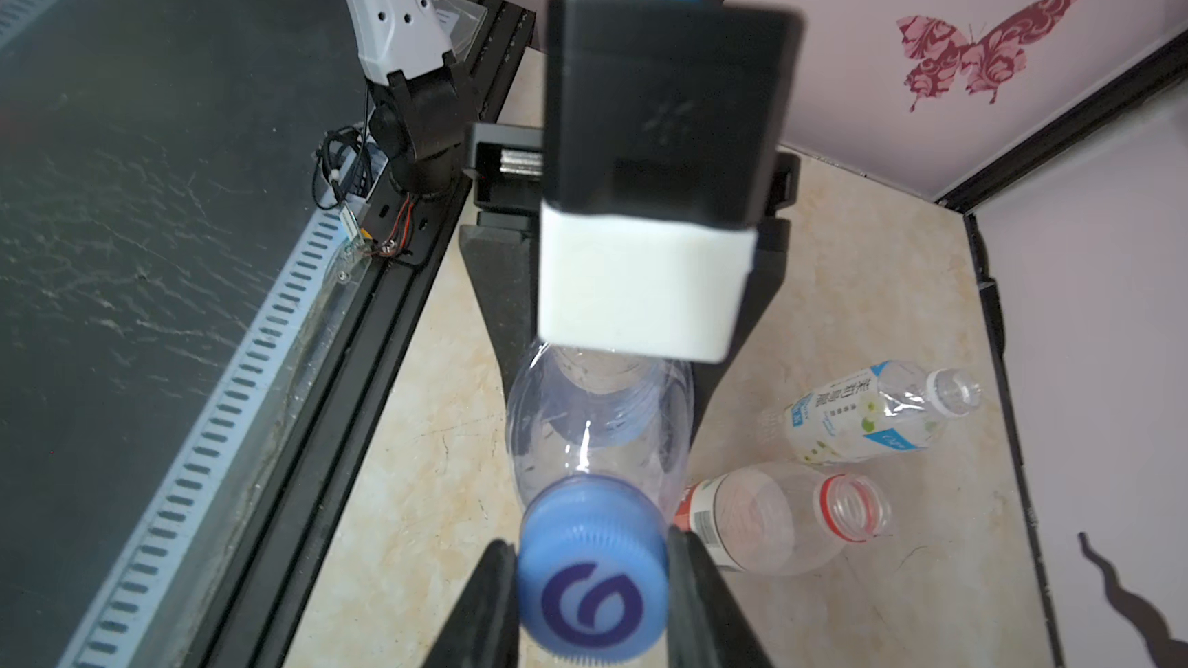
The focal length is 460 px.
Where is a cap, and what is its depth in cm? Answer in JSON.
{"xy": [592, 559], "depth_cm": 8.4}
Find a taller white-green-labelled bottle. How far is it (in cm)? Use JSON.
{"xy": [876, 412], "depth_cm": 33.7}
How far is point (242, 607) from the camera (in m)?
0.335
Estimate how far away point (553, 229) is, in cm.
6.3
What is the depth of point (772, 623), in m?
0.417
